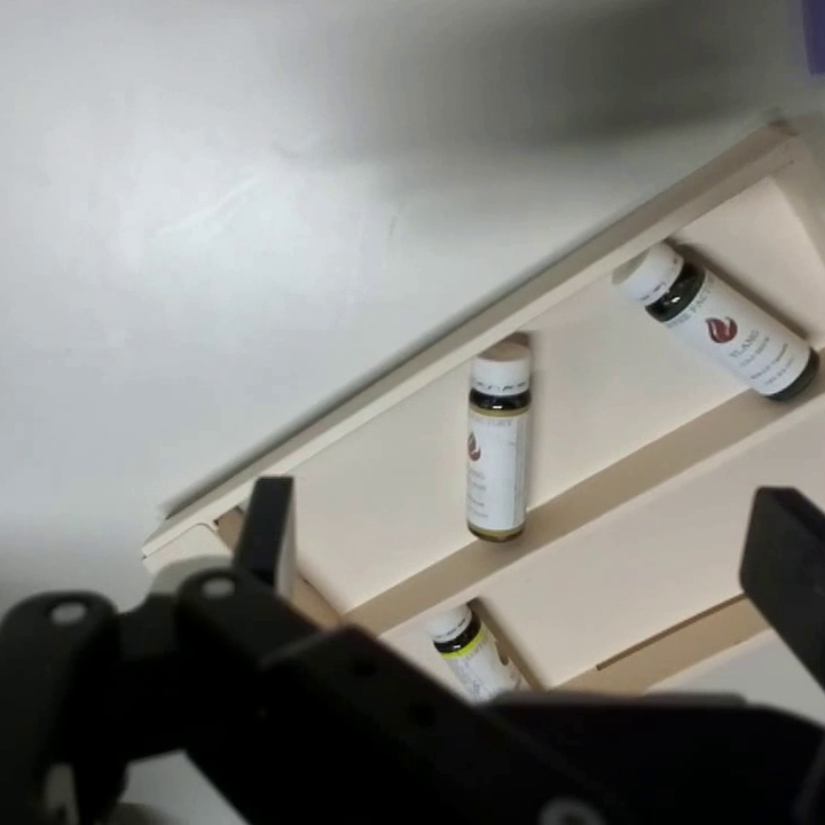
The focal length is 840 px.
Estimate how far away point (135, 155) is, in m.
0.301
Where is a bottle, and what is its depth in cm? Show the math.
Position in the image: (691, 301)
Opposite edges: (697, 348), (737, 294)
Apparent size = sqrt((737 - 697)**2 + (348 - 294)**2) = 67 px
Physical size ~ 2.2 cm
Depth = focal length * physical size / apparent size = 840 * 2.2 / 67 = 27.6 cm
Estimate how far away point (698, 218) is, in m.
0.296
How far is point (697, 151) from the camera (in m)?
0.292
